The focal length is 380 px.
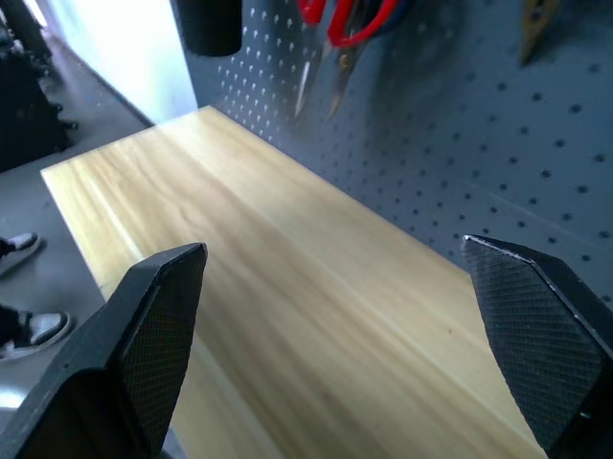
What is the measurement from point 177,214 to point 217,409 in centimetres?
26.6

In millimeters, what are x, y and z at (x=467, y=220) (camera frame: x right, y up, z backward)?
(168, 9, -380)

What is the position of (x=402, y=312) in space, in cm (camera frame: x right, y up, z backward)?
(9.7, -8.0, -36.2)

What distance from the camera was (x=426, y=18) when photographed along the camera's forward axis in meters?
0.290

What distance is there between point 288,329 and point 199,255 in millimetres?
276

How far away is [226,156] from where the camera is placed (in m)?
0.585

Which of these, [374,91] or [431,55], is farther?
[374,91]

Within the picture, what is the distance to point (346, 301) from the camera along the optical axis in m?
0.376

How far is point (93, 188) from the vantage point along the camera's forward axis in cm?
54.8

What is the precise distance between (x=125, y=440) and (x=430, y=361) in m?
0.305

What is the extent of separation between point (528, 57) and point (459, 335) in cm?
23.0

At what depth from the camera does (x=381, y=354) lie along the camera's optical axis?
33.3 cm

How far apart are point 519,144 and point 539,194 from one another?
0.045 m

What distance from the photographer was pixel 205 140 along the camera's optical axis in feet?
2.049

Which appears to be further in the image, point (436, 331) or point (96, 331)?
point (436, 331)

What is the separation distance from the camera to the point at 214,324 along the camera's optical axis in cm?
36.8

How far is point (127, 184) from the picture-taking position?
1.808 ft

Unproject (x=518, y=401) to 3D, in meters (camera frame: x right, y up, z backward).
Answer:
(0.046, -0.036, -0.079)

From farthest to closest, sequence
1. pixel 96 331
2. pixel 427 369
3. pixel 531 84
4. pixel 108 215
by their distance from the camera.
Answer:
pixel 108 215, pixel 427 369, pixel 531 84, pixel 96 331

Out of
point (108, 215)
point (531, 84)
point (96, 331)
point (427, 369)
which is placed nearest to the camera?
point (96, 331)

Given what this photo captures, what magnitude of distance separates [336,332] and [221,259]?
0.158 m

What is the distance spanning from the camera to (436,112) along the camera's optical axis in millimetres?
333

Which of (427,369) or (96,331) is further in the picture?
(427,369)
